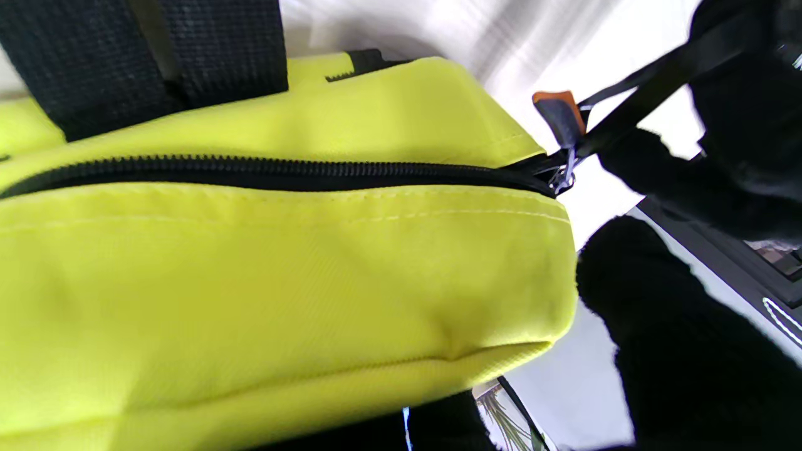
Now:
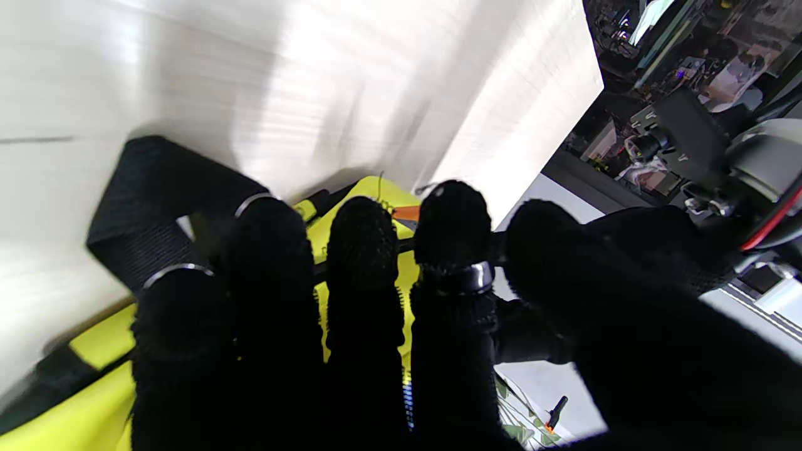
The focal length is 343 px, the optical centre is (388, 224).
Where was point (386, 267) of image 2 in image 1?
moved
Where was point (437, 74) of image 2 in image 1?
out of view
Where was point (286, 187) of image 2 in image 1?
[318, 2]
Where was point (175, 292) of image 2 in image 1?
on the gripper
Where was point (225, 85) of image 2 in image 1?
out of view
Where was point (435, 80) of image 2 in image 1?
out of view
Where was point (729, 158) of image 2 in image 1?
out of view
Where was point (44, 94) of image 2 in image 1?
out of view
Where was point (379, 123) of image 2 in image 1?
out of view
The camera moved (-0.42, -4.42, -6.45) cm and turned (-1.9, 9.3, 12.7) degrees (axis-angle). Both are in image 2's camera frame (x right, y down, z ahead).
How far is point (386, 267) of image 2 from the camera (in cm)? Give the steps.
Same point in image 1: it moved, so can't triangulate
Estimated depth ≈ 8.5 cm
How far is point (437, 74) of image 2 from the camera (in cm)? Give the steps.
Same point in image 1: out of view, so can't triangulate
Estimated depth ≈ 19.2 cm
